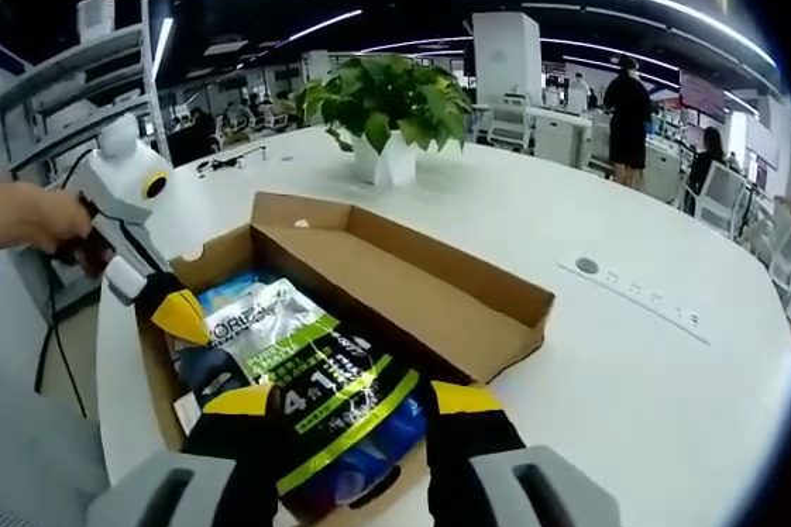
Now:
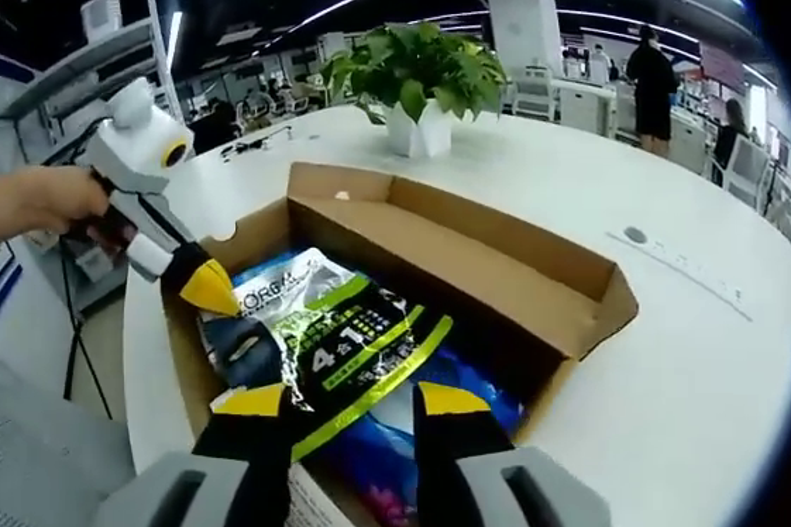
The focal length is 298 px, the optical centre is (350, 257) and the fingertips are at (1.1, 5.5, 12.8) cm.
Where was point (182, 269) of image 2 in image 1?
[155, 294]
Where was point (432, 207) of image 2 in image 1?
[385, 238]
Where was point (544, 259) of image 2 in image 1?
[485, 290]
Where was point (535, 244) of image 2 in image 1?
[478, 276]
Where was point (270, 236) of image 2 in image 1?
[234, 257]
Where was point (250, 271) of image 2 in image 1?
[214, 289]
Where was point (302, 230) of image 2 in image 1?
[263, 254]
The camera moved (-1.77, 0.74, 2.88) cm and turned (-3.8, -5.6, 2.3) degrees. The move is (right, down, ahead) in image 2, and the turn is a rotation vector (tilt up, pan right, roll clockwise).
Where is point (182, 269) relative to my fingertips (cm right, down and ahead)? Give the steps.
Same point in image 1: (155, 294)
Lens distortion: too large to triangulate
Depth ≈ 18.9 cm
Right of the camera ≈ -12.0 cm
Down from the camera ≈ 0.9 cm
From the fingertips = (right, down, depth) − fingertips = (-12.0, 0.9, 18.9) − (1.1, 5.5, 12.8) = (-13.1, -4.6, 6.1) cm
Between the fingers? no
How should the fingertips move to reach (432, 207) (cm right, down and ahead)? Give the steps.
Same point in image 1: (385, 238)
Lens distortion: too large to triangulate
Depth ≈ 34.2 cm
Right of the camera ≈ 9.7 cm
Down from the camera ≈ -5.9 cm
From the fingertips = (right, down, depth) − fingertips = (9.7, -5.9, 34.2) − (1.1, 5.5, 12.8) = (8.6, -11.4, 21.4) cm
Between the fingers? no
